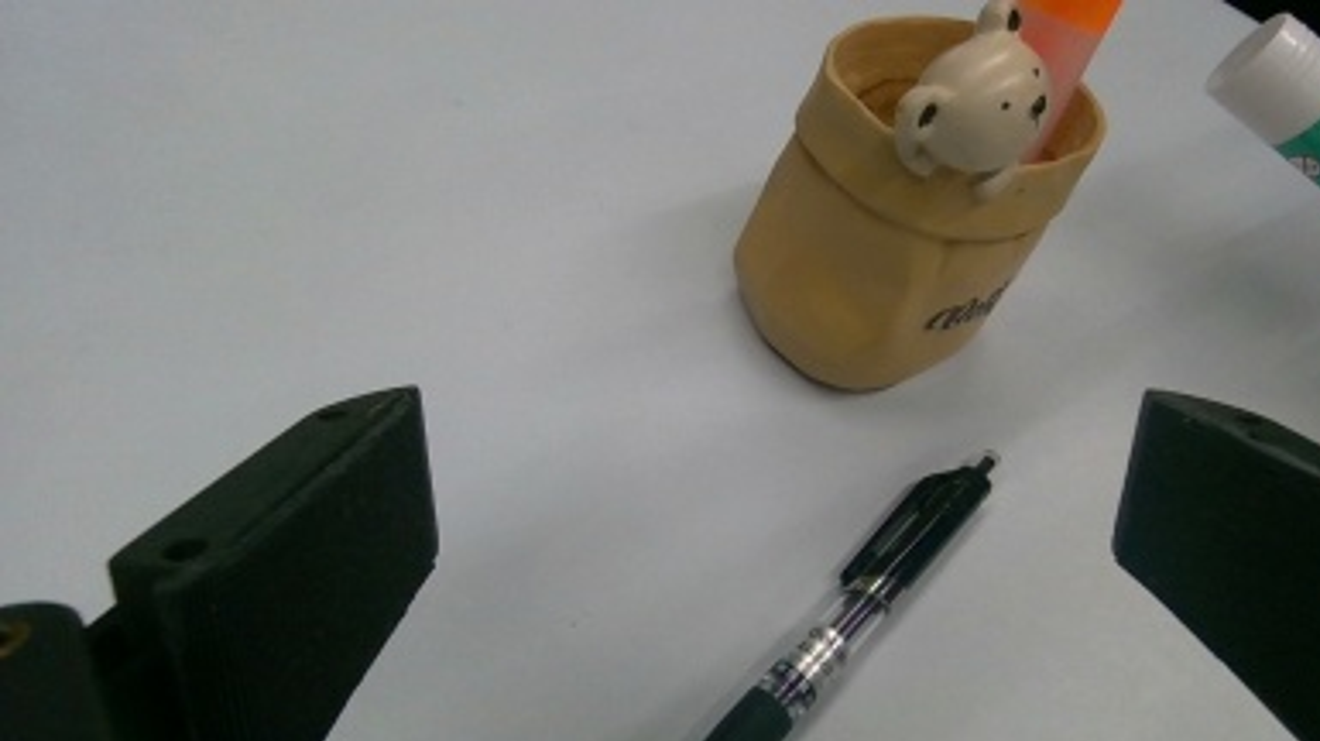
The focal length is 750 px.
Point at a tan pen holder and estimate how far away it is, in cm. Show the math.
Pixel: (879, 262)
Endpoints: (790, 144), (1017, 271)
Size in the image = √((1017 − 790)² + (271 − 144)²) = 260 px
Actual size ≈ 6.8 cm
Distance from the camera = focal length × actual size ÷ size in the image = 750 × 6.8 ÷ 260 = 19.6 cm
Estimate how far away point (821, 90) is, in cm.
17.7
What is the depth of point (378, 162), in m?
0.242
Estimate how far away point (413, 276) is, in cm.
21.7
